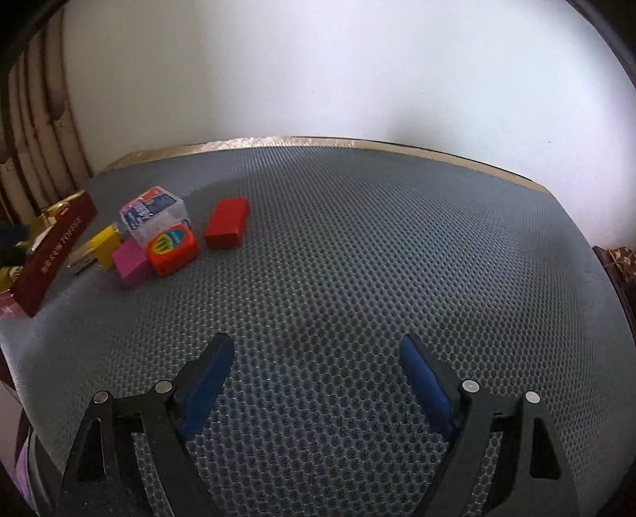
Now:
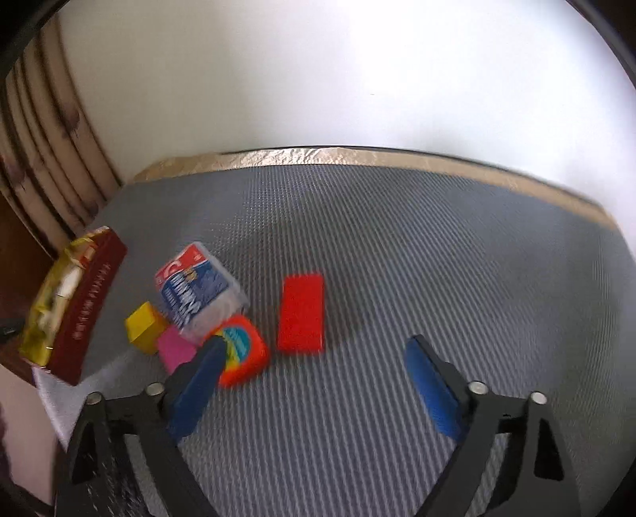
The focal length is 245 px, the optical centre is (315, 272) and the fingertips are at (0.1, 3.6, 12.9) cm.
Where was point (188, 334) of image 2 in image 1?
[139, 240]
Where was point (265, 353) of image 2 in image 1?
[194, 242]
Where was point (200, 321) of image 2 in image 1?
[150, 229]
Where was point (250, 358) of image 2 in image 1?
[182, 245]
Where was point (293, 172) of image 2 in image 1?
[241, 153]
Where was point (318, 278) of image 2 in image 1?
[244, 199]
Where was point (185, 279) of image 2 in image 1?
[143, 204]
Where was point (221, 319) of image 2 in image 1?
[166, 229]
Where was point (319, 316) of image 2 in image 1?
[240, 219]
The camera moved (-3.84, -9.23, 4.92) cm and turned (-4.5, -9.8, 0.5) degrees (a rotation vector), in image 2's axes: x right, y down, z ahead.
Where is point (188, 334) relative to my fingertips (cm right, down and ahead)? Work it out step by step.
Match in image 1: (139, 240)
Lens distortion: too large to triangulate
Estimated depth ≈ 15.4 cm
Right of the camera ≈ -9.1 cm
Down from the camera ≈ 4.4 cm
From the fingertips = (right, down, depth) - fingertips = (-9.1, 4.4, 15.4) - (0.1, 3.6, 12.9) = (-9.2, 0.8, 2.5) cm
Between the fingers? no
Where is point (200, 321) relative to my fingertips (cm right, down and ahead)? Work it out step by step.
Match in image 1: (150, 229)
Lens distortion: too large to triangulate
Estimated depth ≈ 15.7 cm
Right of the camera ≈ -8.1 cm
Down from the camera ≈ 3.4 cm
From the fingertips = (right, down, depth) - fingertips = (-8.1, 3.4, 15.7) - (0.1, 3.6, 12.9) = (-8.2, -0.2, 2.8) cm
Between the fingers? no
